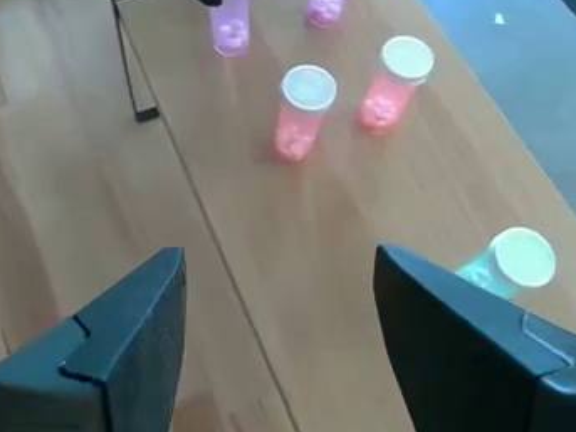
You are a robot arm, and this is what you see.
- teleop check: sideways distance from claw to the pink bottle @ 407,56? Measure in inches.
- right: 3.0 inches
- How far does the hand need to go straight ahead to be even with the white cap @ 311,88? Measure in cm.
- 16.9 centimetres
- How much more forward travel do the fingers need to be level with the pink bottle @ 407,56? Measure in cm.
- 18.6 centimetres
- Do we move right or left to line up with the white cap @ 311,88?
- right
